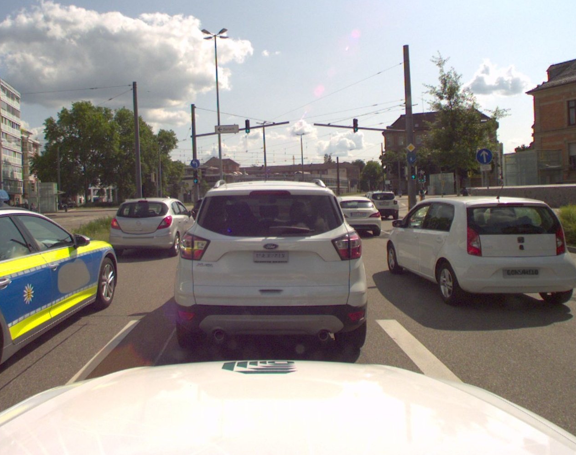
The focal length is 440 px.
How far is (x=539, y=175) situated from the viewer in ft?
124

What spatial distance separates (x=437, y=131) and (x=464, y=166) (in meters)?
2.07

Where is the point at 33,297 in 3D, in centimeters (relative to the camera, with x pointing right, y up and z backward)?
(-235, -64, -393)

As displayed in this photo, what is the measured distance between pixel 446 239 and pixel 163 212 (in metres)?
6.80

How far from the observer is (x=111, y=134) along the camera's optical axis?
75163 mm

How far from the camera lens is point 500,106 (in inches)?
765

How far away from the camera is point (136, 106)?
20962 mm

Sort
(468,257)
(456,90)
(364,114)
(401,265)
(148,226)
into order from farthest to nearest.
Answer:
(364,114) > (456,90) > (148,226) > (401,265) > (468,257)

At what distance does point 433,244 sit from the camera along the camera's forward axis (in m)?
6.75

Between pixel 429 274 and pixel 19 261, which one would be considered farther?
pixel 429 274

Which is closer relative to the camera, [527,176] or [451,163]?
[451,163]

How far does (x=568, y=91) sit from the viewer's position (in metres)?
44.0

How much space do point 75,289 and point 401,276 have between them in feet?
18.4

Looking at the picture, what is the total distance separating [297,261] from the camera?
372cm

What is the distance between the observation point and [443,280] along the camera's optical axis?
646 cm

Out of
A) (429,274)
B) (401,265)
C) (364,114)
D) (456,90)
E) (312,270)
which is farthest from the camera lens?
(364,114)

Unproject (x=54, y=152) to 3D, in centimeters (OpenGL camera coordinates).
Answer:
(-4240, 1340, -7571)

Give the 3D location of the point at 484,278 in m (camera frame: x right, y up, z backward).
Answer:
(2.43, -0.61, -5.87)

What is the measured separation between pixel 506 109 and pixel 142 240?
54.0 ft

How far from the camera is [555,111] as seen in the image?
1782 inches

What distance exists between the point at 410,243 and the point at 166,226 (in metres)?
5.81

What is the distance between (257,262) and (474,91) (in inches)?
729

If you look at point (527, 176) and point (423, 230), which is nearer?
point (423, 230)
